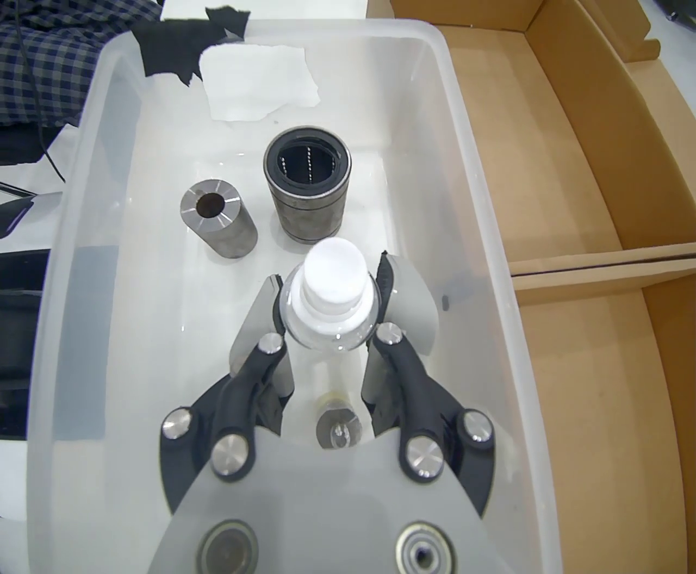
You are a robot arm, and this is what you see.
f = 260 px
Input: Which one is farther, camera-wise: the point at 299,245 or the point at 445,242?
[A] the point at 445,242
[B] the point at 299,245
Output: [B]
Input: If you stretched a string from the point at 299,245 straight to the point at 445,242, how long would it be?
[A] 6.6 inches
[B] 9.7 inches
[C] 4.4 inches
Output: [C]
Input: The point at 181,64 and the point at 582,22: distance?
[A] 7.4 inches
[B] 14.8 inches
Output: [B]
